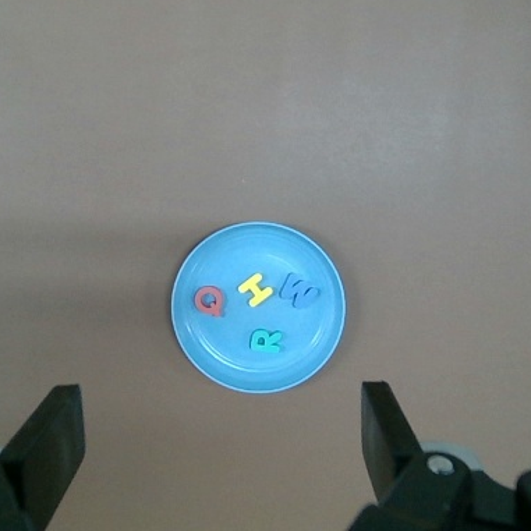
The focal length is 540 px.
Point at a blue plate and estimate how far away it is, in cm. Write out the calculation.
Position in the image: (229, 356)
Endpoints: (196, 246), (320, 369)
Span in pixels = √((320 − 196)² + (369 − 246)²) = 175 px
Real span ≈ 20.0 cm
Distance from the camera = focal length × real span / span in pixels = 540 × 20.0 / 175 = 61.7 cm
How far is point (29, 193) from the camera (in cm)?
63.9
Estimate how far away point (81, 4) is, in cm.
62.8
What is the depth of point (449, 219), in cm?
62.3
